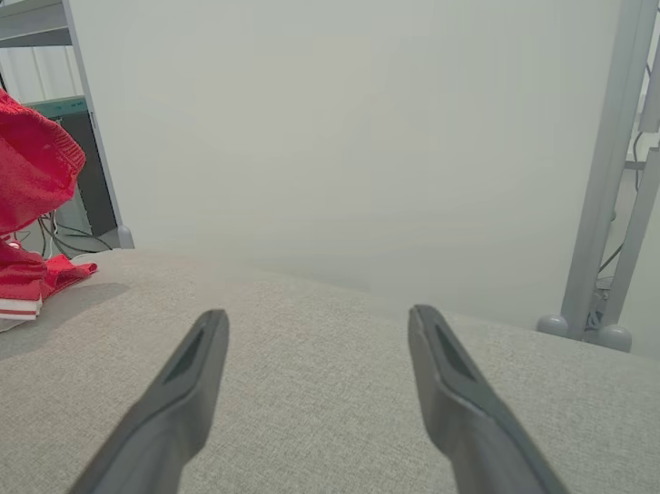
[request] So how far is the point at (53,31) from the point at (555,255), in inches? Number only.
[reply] 45.6
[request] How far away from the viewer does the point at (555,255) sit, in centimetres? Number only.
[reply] 58.7
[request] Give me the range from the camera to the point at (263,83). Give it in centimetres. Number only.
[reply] 71.3
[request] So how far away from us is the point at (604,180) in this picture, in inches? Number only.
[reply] 20.9
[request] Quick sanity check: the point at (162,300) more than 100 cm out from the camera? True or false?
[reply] false
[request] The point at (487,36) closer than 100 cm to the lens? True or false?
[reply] true
